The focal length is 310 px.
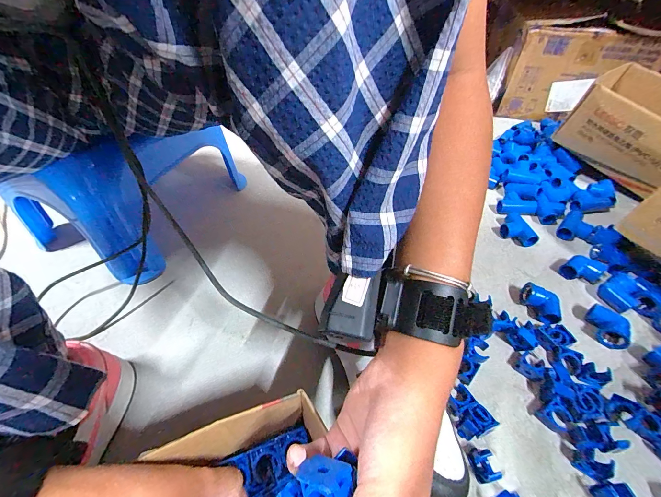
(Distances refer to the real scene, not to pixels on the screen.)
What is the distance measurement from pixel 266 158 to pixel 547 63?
3.170ft

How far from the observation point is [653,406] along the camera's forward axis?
1.123 feet

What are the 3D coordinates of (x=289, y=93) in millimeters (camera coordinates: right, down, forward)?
(-20, -75, 150)

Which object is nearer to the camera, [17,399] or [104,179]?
[17,399]

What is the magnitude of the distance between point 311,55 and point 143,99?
0.771 feet

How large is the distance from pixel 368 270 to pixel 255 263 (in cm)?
33.8

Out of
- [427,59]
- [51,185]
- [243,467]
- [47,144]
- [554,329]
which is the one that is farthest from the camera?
[554,329]

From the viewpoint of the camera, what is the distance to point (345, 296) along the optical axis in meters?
0.200

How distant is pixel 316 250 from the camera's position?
0.506 meters

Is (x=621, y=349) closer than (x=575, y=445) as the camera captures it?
No

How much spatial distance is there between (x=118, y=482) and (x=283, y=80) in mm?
247

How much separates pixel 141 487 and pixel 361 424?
0.463 feet

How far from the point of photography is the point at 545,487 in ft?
0.994

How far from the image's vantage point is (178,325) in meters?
0.422

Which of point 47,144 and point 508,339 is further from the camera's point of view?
point 508,339

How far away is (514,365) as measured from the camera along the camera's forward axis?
38.3 centimetres

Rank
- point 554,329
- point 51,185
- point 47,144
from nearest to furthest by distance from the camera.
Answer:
point 47,144
point 51,185
point 554,329

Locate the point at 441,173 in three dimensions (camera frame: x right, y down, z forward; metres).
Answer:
(0.075, -0.050, 0.208)

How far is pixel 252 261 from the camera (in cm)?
50.4

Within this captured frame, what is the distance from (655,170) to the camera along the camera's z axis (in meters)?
0.559

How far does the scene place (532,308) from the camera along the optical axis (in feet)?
1.440

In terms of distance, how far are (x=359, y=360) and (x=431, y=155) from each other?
210 mm

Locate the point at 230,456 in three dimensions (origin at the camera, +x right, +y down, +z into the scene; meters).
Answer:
(-0.088, 0.182, 0.270)
